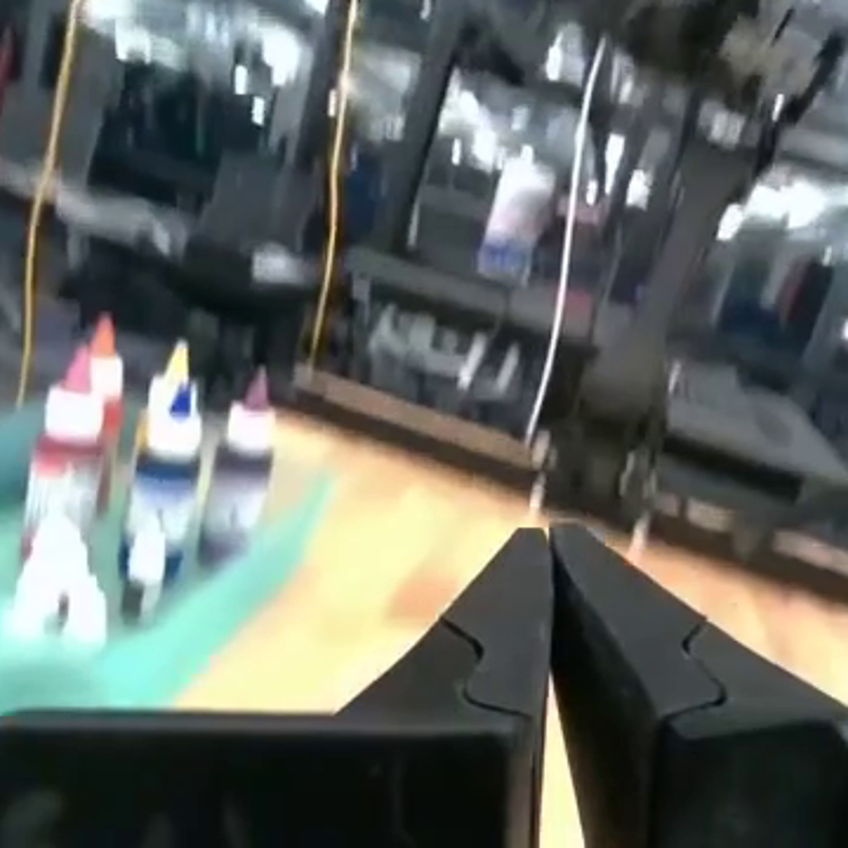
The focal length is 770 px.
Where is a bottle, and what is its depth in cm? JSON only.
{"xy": [67, 458], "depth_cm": 40.7}
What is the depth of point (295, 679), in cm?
40.4
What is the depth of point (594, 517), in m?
0.76
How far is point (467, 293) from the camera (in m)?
1.13
